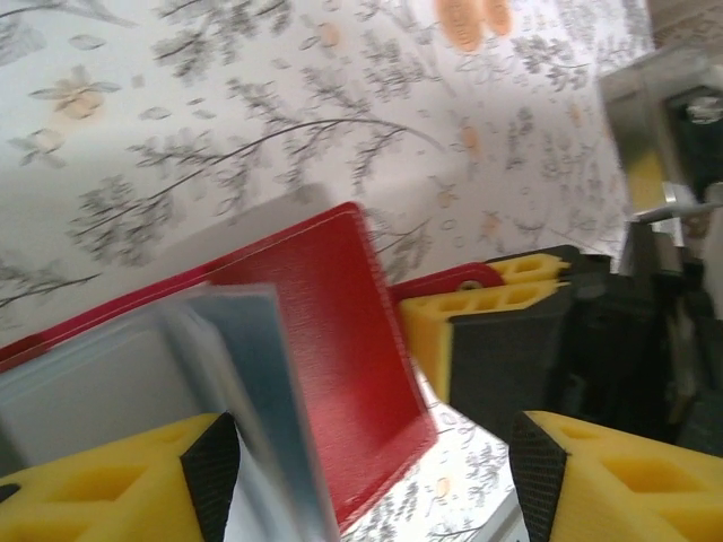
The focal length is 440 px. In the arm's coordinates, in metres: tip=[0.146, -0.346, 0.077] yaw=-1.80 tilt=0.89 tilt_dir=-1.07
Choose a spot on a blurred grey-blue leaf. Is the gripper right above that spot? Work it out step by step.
Blurred grey-blue leaf: at (243, 384)
Going straight down, the gripper lands at: (238, 394)
Offset right in the image ≈ -0.010 m
Offset up in the image ≈ 0.007 m
Image right, in the arm's axes = (cos(yaw), sin(yaw)) = (cos(-1.80), sin(-1.80)) = (-0.227, -0.974)
Image up, in the arm's axes = (-sin(yaw), cos(yaw)) = (0.974, -0.227)
Move = offset right * image right + offset up * image up = -0.010 * (-0.227, -0.974) + 0.007 * (0.974, -0.227) = (0.009, 0.008) m
Target = tip + move = (0.146, -0.346) + (0.009, 0.008) = (0.155, -0.338) m
Length of the move = sqrt(0.009^2 + 0.008^2) = 0.012 m
Lined up (within 0.02 m)? 0.012 < 0.02, so yes
